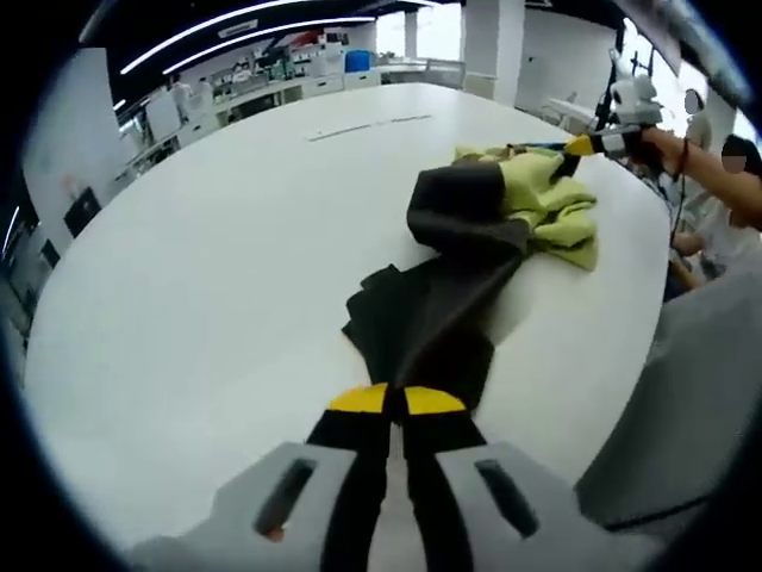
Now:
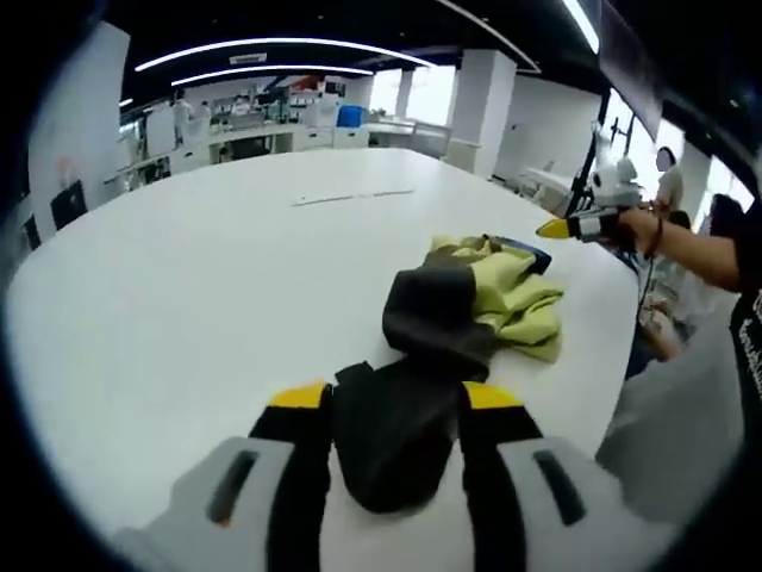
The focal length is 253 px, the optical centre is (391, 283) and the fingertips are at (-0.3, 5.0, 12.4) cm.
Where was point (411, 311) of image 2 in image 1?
[437, 208]
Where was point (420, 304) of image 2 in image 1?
[447, 200]
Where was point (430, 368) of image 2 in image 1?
[462, 259]
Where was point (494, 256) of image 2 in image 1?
[521, 156]
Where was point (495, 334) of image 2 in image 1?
[530, 232]
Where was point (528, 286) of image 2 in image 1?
[560, 189]
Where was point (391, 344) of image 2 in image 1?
[418, 241]
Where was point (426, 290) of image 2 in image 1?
[452, 185]
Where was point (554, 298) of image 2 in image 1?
[587, 204]
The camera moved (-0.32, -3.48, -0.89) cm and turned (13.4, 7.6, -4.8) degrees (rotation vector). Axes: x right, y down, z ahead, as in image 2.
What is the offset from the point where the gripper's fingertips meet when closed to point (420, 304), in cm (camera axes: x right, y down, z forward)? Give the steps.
Match in image 1: (447, 200)
Lens distortion: too large to triangulate
Estimated depth ≈ 21.7 cm
Right of the camera = (x − centre x) × depth / focal length = (420 − 391) × 21.7 / 253 = 2.5 cm
Down from the camera = (y − centre y) × depth / focal length = (304 − 283) × 21.7 / 253 = 1.8 cm
From the fingertips = (right, down, depth) − fingertips = (2.5, 1.8, 21.7) − (-0.3, 5.0, 12.4) = (2.8, -3.2, 9.3) cm
Between the fingers? no
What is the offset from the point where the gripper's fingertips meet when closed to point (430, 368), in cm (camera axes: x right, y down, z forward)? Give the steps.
Match in image 1: (462, 259)
Lens distortion: too large to triangulate
Estimated depth ≈ 18.8 cm
Right of the camera ≈ 3.0 cm
Down from the camera ≈ 6.7 cm
From the fingertips = (right, down, depth) − fingertips = (3.0, 6.7, 18.8) − (-0.3, 5.0, 12.4) = (3.3, 1.7, 6.4) cm
Between the fingers? no
